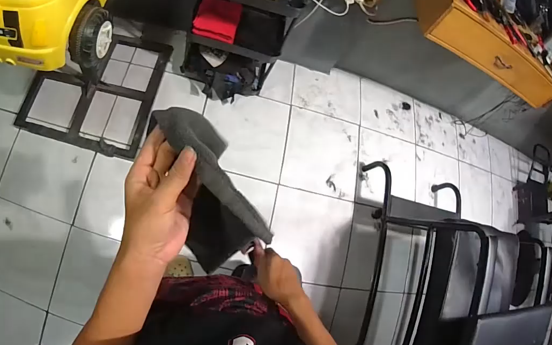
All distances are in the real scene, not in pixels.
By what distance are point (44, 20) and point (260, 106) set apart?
3.439ft

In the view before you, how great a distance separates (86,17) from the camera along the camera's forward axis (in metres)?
0.586

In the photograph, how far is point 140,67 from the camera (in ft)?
4.406

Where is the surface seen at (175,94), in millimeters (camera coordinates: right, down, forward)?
(-435, -340, 1363)

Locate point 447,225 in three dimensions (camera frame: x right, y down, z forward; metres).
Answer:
(0.579, 0.182, 0.978)

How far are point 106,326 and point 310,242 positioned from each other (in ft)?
3.896

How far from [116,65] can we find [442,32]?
4.433 ft

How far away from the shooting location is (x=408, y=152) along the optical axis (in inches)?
67.08

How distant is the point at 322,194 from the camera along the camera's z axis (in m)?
1.462

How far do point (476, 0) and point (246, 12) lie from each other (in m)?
0.855

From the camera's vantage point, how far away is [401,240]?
1.596 m

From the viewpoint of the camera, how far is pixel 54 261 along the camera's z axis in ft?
3.469

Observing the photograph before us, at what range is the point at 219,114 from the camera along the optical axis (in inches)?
56.01

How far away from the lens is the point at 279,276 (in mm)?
509

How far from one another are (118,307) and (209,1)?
44.79 inches

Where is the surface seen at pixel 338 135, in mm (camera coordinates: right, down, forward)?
(310, -170, 1584)

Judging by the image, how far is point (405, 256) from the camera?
5.083 feet
